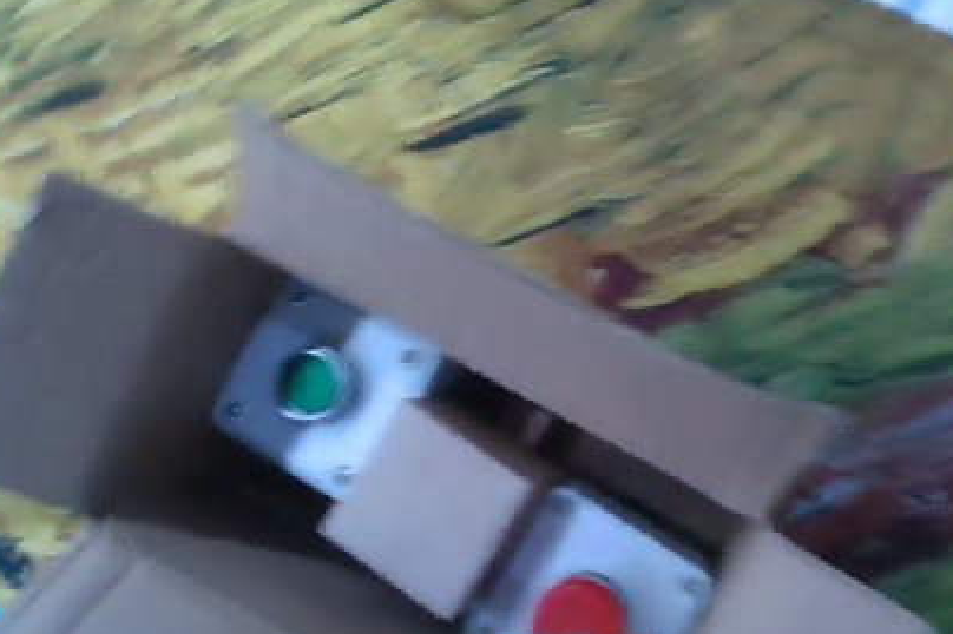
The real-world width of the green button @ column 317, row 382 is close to 27 millimetres.
